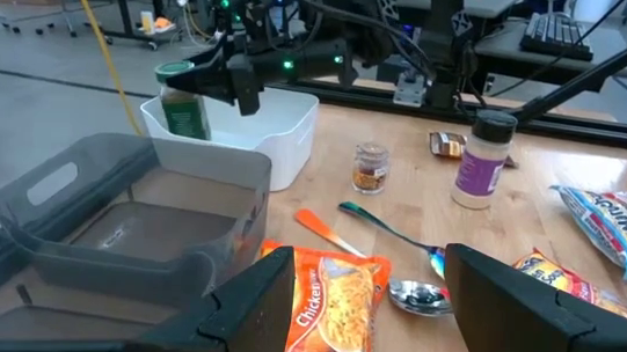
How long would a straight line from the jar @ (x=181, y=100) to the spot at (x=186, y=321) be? Estimated: 42.0 centimetres.
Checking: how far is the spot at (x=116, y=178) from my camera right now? About 42.0 centimetres.
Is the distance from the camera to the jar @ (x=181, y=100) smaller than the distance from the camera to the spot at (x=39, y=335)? no
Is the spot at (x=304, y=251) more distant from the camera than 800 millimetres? no
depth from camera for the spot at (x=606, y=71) Estimated at 57.3 centimetres.
